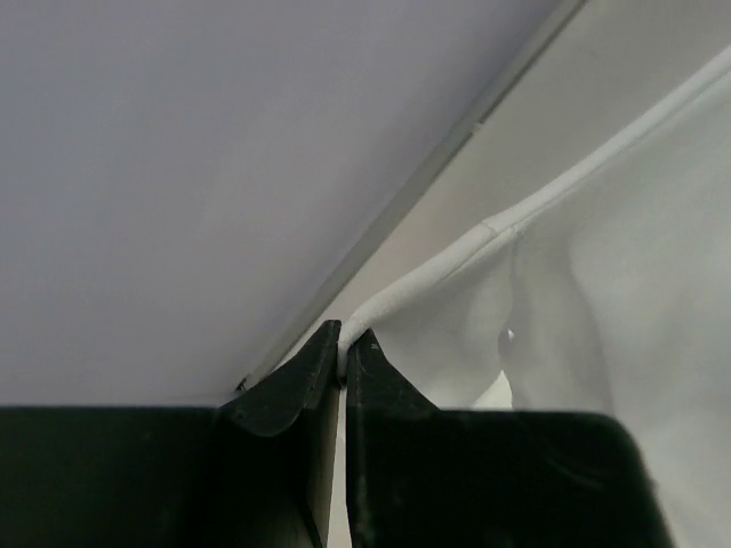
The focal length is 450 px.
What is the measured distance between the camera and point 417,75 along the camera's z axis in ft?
1.349

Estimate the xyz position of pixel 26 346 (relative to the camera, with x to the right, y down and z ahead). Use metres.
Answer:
(-0.293, 0.057, 0.387)

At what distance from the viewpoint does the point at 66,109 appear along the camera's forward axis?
27.2cm

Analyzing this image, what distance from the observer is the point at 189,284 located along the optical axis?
0.444 meters

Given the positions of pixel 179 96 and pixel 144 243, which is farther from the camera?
pixel 144 243

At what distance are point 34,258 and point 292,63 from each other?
0.798 ft

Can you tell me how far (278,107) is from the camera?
1.164 ft

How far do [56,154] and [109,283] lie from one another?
13.2 centimetres

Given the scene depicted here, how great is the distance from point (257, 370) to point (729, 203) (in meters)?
0.547

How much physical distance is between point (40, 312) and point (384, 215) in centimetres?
34.9

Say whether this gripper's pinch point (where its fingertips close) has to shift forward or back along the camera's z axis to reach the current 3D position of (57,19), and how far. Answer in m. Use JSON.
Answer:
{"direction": "forward", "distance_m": 0.091}

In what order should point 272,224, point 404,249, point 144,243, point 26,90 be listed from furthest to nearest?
1. point 404,249
2. point 272,224
3. point 144,243
4. point 26,90

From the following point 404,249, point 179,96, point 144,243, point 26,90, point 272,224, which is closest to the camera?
point 26,90

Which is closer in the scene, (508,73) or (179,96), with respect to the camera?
(179,96)

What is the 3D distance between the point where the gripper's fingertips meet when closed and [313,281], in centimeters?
41.5

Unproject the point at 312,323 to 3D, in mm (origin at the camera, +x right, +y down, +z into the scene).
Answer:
(-62, 55, 576)

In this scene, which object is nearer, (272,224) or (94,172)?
(94,172)

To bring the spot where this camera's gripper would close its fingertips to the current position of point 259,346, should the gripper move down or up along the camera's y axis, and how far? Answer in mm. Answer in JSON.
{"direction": "down", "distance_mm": 72}

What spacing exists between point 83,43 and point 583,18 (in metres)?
0.412

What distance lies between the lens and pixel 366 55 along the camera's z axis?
0.365m

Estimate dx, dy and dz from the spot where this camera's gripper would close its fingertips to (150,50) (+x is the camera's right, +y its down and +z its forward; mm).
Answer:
(-125, -160, 125)

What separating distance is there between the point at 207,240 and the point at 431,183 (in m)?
0.243

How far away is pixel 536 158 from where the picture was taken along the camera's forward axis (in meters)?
0.422

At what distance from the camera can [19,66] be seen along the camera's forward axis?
0.245 meters

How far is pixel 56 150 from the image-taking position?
0.286 metres

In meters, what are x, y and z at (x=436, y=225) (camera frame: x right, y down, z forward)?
(0.082, -0.060, 0.478)

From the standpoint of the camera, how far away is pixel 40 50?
0.245 metres
